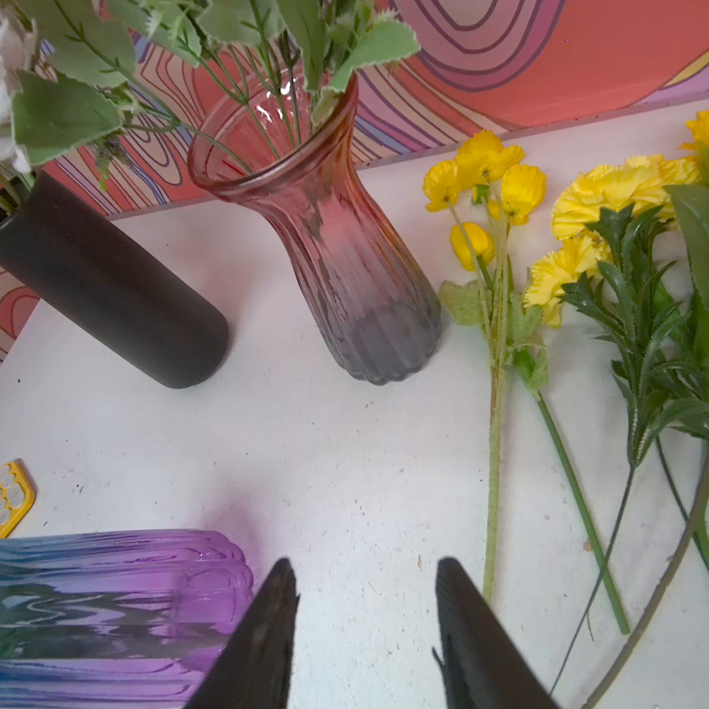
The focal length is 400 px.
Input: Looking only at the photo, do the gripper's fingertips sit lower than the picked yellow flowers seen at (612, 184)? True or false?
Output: true
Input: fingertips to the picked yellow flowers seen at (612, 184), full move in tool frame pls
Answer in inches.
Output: 6.4 in right, 2.5 in up and 8.6 in forward
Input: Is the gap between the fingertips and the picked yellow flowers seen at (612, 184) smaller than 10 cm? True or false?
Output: false
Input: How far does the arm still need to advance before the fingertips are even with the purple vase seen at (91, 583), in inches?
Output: roughly 3.1 in
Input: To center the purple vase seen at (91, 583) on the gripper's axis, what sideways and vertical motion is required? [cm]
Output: 15.1 cm left and 11.6 cm down
